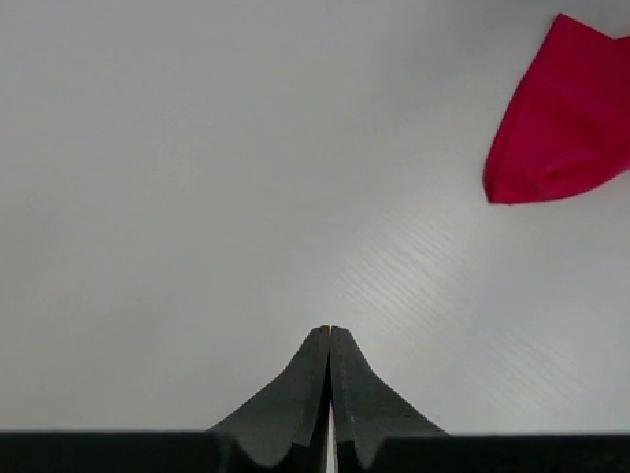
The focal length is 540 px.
### What's the distance from my viewpoint to the surface at (x=607, y=115)? No need to be exact. Don't use digits.
Thirty-eight centimetres

### How far is the surface at (x=426, y=240) to the surface at (x=123, y=385)? No need to be exact. Don't use digits.
Twenty-two centimetres

### Guess how far the surface at (x=251, y=292) is from the lens. No need to be exact. Don't use digits.
Thirty-five centimetres

